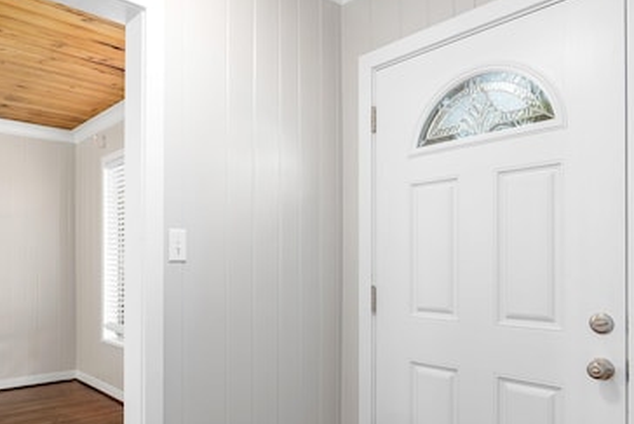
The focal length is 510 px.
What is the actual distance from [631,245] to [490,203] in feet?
1.45

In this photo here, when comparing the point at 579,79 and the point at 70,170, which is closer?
the point at 579,79

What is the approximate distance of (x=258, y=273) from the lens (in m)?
1.99

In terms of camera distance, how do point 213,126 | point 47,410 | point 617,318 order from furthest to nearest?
1. point 47,410
2. point 213,126
3. point 617,318

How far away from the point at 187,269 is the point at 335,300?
0.78 m

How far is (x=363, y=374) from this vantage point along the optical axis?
2.17 meters

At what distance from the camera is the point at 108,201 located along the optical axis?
4.63 m

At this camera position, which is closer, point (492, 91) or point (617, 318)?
point (617, 318)

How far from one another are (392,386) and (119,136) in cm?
343

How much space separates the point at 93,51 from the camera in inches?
126

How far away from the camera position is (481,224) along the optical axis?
1.88 m

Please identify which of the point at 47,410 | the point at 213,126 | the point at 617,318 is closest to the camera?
the point at 617,318

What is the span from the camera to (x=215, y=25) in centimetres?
195

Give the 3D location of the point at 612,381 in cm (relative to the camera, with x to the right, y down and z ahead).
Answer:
(88, 51, 158)

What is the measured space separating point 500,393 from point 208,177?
4.24 ft

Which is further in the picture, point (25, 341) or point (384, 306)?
point (25, 341)

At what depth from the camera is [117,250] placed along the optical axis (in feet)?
14.9

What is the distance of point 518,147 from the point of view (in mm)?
1820

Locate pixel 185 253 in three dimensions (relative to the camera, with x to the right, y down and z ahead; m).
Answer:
(-0.47, 0.15, 1.77)

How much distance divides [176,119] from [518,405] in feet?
5.03

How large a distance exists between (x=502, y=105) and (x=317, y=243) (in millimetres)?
880

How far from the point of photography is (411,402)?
201 centimetres

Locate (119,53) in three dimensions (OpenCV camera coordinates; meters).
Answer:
(-1.28, -1.01, 3.29)
